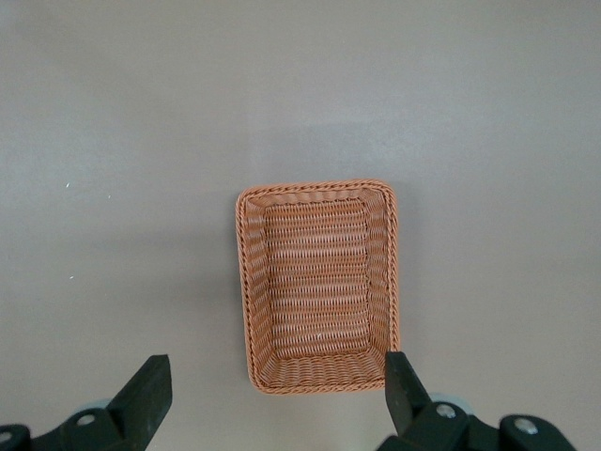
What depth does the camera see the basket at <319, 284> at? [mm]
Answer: 620mm
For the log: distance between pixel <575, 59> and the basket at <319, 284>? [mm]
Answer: 539mm
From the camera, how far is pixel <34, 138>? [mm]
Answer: 595mm
